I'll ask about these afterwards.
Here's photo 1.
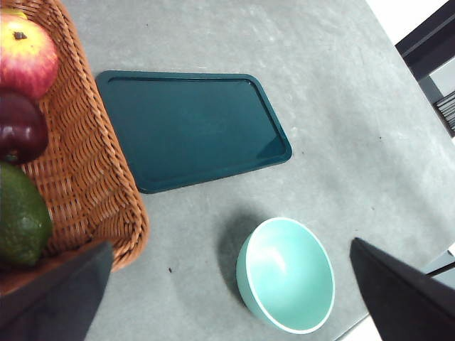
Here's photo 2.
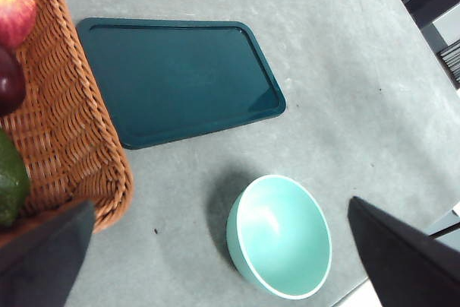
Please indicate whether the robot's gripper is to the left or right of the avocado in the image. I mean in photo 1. right
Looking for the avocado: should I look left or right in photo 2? left
